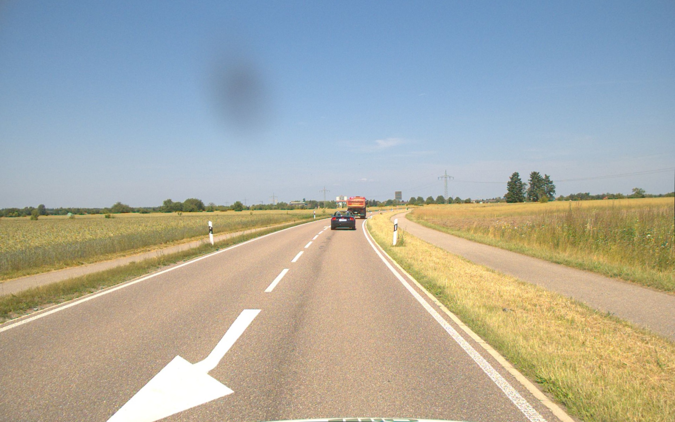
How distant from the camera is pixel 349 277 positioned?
41.5 ft

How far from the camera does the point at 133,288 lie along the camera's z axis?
35.2 feet

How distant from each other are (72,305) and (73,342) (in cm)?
283

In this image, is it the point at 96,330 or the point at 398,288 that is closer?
the point at 96,330

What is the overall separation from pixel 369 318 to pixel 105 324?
138 inches

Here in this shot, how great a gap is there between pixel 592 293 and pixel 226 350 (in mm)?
8996

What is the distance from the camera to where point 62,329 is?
23.3 feet

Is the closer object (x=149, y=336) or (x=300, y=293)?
(x=149, y=336)

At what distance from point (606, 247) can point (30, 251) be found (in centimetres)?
2037

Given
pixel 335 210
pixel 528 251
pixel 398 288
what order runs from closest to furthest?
pixel 398 288 < pixel 528 251 < pixel 335 210

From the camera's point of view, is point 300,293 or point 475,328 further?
point 300,293

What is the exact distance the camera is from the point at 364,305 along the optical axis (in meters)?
8.92

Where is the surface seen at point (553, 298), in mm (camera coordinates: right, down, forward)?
(3819, 1563, 10284)

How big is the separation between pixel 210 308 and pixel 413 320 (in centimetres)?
312

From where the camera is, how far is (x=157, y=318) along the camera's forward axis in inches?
310

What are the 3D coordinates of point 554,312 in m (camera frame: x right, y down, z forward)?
(3.24, 1.52, 8.67)

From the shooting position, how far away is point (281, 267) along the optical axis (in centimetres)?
1463

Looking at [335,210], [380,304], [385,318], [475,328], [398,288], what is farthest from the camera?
[335,210]

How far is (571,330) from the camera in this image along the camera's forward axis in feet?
23.8

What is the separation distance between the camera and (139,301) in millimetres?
9207

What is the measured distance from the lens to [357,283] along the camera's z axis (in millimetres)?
11692

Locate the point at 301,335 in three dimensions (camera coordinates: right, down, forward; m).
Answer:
(-0.50, 1.48, 6.89)

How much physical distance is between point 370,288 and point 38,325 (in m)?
5.69
